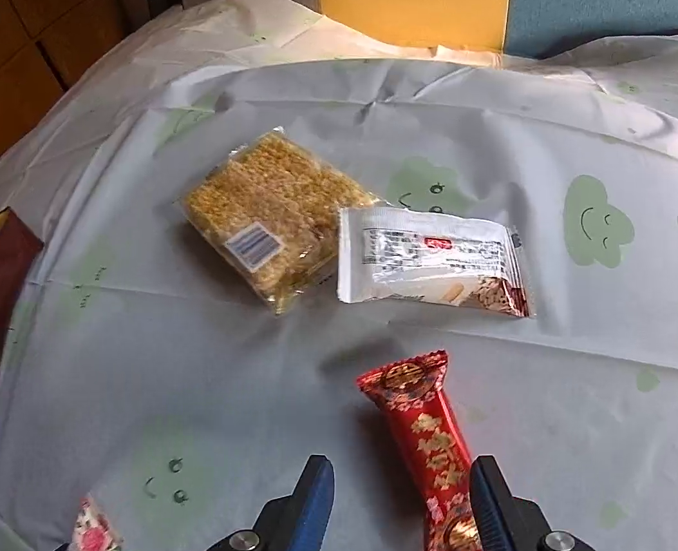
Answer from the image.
Relative to the camera, the yellow crispy bar @ (275, 213) sits at a depth of 20 centimetres.
In the comparison between the white snack packet @ (433, 265) and the red gold-print candy @ (433, 458), the closer to the camera is the red gold-print candy.
The spot at (440, 492) has a depth from the camera of 12 centimetres.
Out of the spot at (375, 426) and the spot at (207, 165), the one further from the camera is the spot at (207, 165).
Going straight from the spot at (671, 327) to the red gold-print candy @ (433, 458) covers 14 centimetres.
The camera sees the spot at (326, 115) at a depth of 27 centimetres.
The image puts the spot at (230, 257) at a depth of 19 centimetres.
